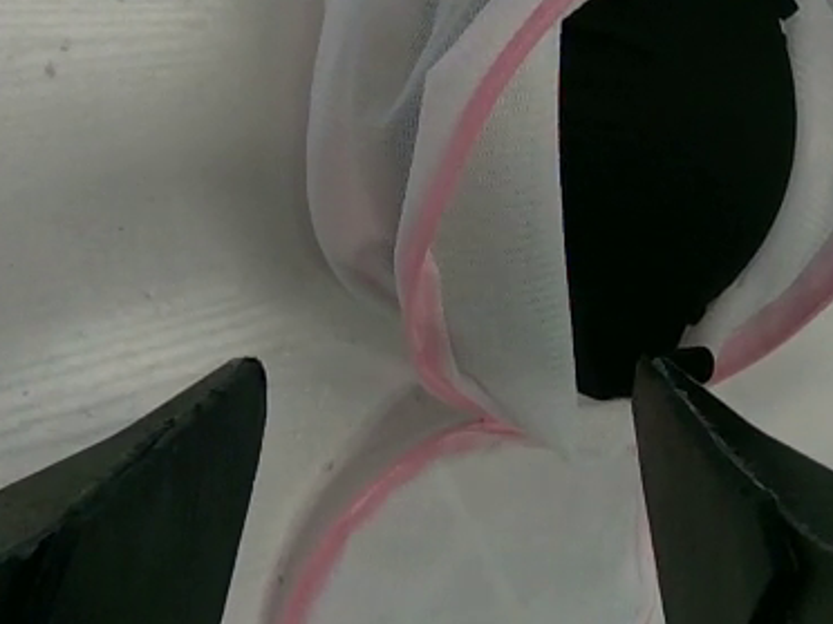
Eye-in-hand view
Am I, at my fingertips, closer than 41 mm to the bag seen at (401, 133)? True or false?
False.
